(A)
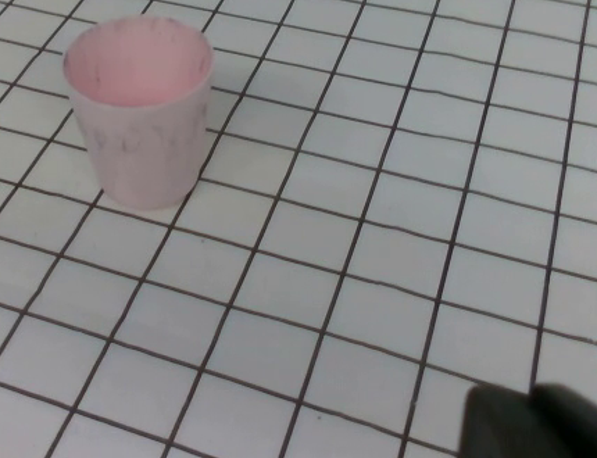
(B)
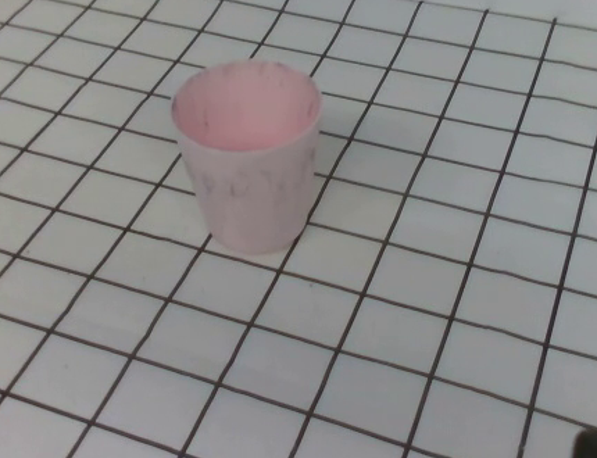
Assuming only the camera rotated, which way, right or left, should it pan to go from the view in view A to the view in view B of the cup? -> Left.
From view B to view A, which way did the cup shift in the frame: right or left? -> Left.
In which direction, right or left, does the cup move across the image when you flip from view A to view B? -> Right.
